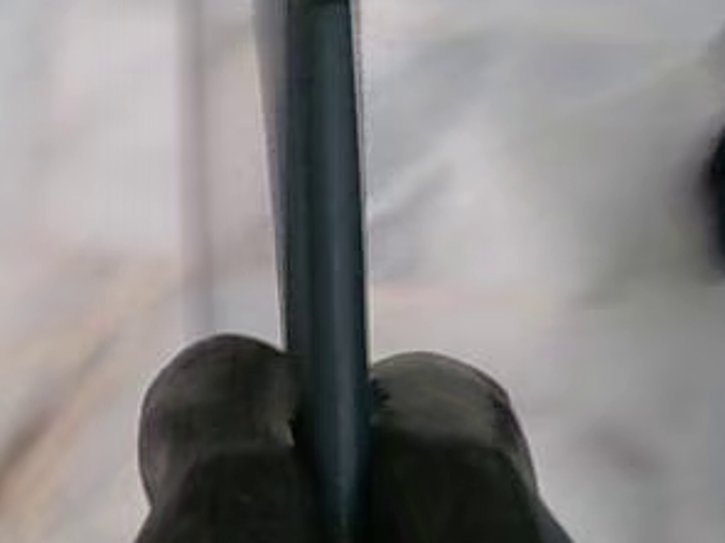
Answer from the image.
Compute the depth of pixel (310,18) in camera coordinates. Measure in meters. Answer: About 0.088 m from the camera.
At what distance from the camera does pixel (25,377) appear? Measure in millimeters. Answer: 800 mm.
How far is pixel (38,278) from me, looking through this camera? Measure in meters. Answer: That's 0.827 m.
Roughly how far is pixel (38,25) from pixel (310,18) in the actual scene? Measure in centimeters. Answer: Roughly 89.4 cm.
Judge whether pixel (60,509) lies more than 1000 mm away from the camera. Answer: nope
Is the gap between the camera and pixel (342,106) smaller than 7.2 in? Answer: yep
